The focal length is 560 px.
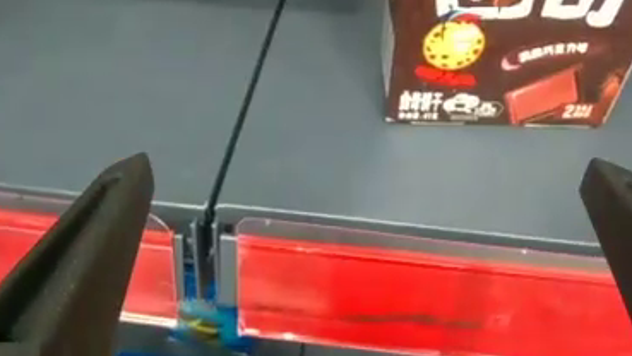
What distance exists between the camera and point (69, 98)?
0.249m

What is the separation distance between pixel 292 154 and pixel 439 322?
85mm

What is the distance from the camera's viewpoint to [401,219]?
201 millimetres

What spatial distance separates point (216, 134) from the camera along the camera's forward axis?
232 mm

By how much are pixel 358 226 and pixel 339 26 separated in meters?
0.126

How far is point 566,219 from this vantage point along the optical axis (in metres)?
0.200

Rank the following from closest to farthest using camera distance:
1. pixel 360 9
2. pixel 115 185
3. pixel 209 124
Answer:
1. pixel 115 185
2. pixel 209 124
3. pixel 360 9

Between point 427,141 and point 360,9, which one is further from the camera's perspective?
point 360,9

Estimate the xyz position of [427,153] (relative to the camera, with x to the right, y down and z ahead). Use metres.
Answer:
(0.044, -0.010, 0.223)

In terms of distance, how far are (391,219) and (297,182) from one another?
39 mm

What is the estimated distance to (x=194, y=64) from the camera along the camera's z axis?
264mm

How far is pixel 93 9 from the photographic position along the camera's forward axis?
0.969 ft

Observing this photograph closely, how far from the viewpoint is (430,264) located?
190mm

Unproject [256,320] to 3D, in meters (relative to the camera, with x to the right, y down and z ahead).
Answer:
(-0.022, 0.053, 0.206)

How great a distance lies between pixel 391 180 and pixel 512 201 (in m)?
0.046

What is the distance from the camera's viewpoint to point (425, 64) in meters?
0.213

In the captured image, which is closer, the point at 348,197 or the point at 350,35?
the point at 348,197

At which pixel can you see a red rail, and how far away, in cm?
(471,295), 19.2 cm
